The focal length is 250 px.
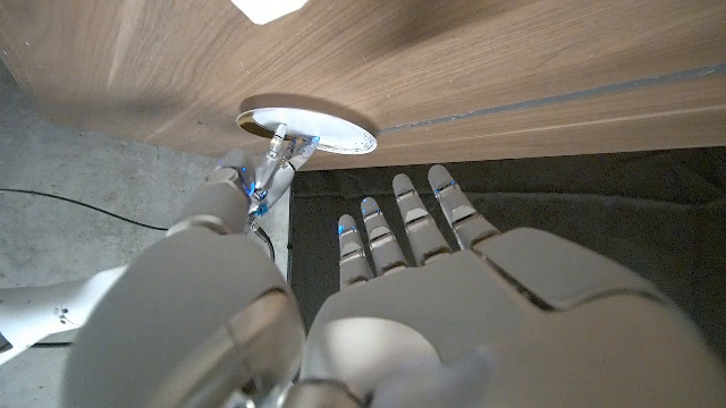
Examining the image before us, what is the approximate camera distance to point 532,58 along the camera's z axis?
0.23 meters

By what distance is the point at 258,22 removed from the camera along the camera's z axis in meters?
0.22

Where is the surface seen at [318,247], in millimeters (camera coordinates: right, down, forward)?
(-164, 141, 1050)

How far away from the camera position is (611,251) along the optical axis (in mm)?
426

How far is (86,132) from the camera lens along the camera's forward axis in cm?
80.8

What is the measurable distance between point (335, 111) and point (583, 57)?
303mm

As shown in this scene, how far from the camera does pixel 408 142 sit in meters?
0.53

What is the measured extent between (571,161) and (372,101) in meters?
0.40

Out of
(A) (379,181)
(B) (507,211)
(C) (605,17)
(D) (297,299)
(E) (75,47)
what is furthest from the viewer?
(D) (297,299)

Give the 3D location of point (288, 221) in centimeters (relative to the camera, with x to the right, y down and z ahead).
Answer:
(-34.6, 5.0, 126.8)

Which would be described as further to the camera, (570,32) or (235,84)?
(235,84)

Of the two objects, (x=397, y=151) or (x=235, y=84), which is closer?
(x=235, y=84)

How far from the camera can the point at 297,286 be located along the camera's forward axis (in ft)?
3.82

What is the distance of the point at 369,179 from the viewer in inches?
33.09

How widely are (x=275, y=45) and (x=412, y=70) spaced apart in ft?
0.48

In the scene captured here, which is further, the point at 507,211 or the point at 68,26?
the point at 507,211

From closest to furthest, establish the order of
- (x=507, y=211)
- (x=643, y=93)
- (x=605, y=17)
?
1. (x=605, y=17)
2. (x=643, y=93)
3. (x=507, y=211)

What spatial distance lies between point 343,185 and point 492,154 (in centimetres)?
52.9

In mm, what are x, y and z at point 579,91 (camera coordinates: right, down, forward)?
(243, -121, 277)

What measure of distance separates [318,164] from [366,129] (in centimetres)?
45.9

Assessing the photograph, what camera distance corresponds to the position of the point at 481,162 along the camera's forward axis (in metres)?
0.59

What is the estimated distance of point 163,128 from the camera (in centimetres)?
66.2

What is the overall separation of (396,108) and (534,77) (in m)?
0.17
